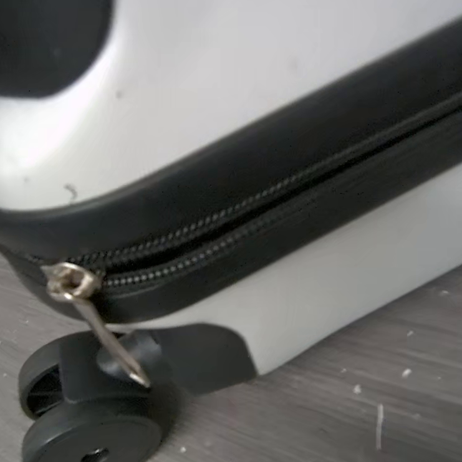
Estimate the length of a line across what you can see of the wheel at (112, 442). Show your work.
Actual size ≈ 5.6 cm
Edge pixels: (22, 450), (163, 438)
Size in pixels = √((163 - 22)² + (450 - 438)²) = 142 px
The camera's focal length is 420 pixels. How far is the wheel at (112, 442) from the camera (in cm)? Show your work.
Distance = focal length × actual size / size in pixels = 420 × 5.6 / 142 = 16.6 cm
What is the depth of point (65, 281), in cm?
9.7
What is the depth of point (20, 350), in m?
0.257
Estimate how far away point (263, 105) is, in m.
0.081
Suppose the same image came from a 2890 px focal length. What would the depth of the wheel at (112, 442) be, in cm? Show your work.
Distance = focal length × actual size / size in pixels = 2890 × 5.6 / 142 = 114.0 cm
